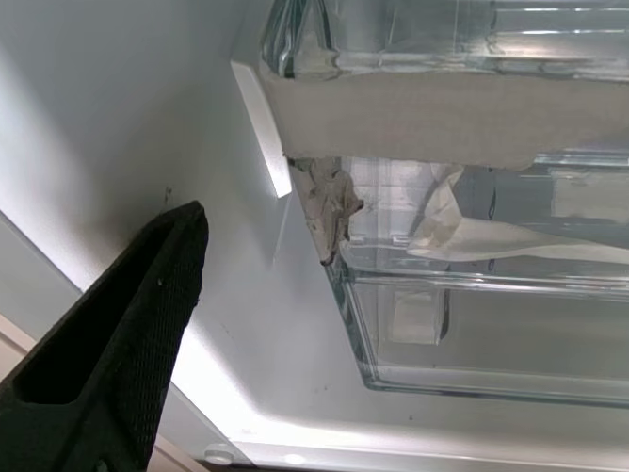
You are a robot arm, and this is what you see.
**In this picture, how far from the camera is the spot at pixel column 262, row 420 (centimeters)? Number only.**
22.2

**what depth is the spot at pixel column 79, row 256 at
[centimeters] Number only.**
11.6

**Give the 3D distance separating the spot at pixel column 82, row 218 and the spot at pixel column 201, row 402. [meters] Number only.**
0.106

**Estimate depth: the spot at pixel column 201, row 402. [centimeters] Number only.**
20.3

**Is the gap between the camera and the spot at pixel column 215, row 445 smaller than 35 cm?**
Yes

